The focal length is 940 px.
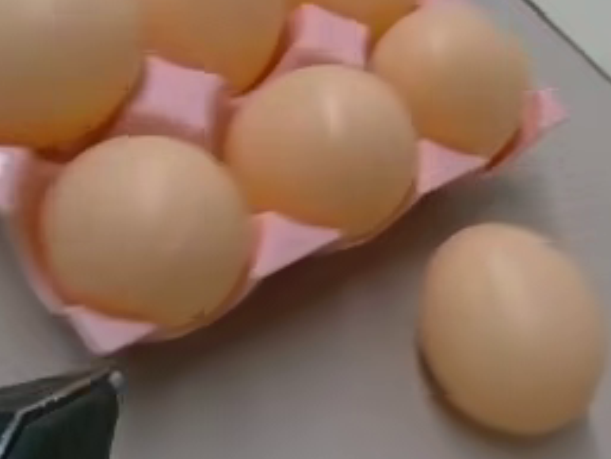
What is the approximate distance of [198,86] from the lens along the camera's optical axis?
212mm

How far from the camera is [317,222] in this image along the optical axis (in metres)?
0.199

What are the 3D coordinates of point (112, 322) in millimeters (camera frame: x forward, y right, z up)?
(177, -36, -18)

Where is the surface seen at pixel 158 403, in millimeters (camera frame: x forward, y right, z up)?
(195, -31, -36)

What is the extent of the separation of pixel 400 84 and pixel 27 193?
0.088 metres

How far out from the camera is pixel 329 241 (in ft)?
0.647

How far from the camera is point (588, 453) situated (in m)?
0.203

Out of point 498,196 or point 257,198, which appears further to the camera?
point 498,196

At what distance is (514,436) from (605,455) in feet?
0.069

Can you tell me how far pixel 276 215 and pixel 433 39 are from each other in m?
0.063

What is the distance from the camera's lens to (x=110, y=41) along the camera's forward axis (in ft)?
0.661

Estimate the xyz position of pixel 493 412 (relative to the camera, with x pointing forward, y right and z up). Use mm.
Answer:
(197, 40, -39)

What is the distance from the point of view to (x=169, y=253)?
176mm

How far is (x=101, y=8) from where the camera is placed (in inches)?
7.95

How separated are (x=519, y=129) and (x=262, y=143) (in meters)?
0.072

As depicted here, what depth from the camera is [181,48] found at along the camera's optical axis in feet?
0.715

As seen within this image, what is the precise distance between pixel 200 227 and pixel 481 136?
80 millimetres

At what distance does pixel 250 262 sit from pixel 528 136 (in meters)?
0.087

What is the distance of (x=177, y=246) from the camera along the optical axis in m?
0.177

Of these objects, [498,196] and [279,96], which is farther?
[498,196]
